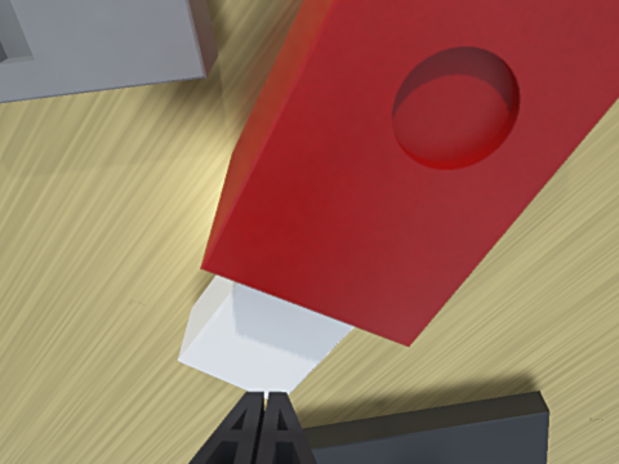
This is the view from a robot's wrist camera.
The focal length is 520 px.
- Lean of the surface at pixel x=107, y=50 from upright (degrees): 90
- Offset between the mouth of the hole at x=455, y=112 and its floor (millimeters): 3
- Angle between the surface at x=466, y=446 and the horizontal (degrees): 0
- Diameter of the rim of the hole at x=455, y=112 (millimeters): 19
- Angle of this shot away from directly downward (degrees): 33
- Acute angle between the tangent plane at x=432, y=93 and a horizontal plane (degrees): 0
